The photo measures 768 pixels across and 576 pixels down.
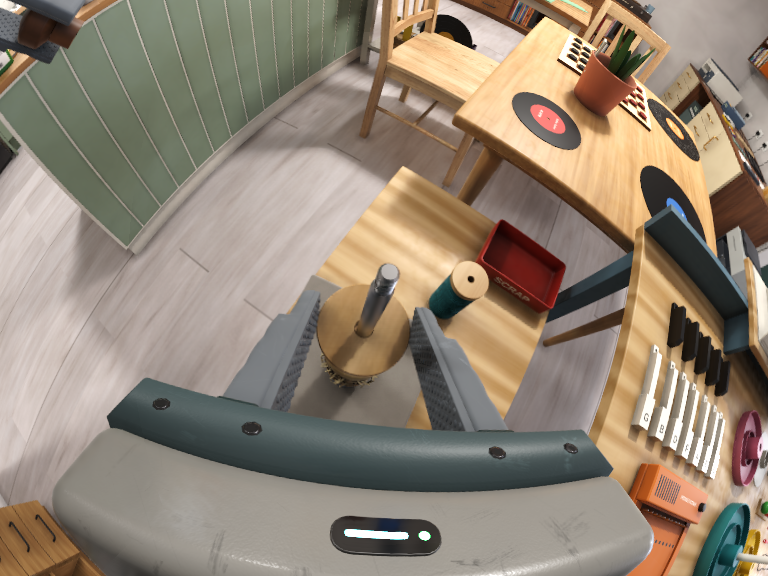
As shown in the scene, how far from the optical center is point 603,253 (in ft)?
4.67

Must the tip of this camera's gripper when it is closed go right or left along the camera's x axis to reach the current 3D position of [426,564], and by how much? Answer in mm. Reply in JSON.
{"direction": "right", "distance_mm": 19}

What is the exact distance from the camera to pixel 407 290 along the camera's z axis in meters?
0.60

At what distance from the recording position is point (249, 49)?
0.93m

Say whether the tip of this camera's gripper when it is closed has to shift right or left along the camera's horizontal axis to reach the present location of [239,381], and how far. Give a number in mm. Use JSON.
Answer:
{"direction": "left", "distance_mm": 35}

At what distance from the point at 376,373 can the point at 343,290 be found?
0.06 meters

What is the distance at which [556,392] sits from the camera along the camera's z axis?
1146 mm

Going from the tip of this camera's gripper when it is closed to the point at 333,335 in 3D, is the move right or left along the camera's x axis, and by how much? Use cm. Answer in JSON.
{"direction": "left", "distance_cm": 2.0}

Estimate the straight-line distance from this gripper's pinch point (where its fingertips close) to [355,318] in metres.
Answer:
0.007

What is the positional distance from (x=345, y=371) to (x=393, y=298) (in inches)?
2.23

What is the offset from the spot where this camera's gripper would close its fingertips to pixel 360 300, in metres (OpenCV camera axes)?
(-0.003, -0.010, 0.002)

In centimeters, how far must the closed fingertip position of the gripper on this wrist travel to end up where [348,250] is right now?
41.5

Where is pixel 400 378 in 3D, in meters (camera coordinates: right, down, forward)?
(0.027, 0.147, 0.516)

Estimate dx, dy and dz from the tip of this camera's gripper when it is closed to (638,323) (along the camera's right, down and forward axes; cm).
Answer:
(37.6, 3.3, 15.9)

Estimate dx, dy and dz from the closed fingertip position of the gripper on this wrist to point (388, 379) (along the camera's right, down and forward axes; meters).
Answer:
(0.019, 0.129, 0.306)

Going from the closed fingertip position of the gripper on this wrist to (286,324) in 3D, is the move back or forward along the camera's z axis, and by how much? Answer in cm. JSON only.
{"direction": "back", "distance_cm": 6.3}

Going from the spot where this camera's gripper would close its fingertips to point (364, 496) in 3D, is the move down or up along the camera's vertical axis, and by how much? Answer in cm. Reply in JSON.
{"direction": "down", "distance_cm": 2.1}

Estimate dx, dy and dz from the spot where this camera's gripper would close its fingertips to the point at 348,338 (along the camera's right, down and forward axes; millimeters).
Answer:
(-10, 13, -7)

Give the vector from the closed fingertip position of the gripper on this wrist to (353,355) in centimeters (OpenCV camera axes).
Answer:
(-0.7, 2.3, -1.0)

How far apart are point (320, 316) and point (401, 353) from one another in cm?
5.6
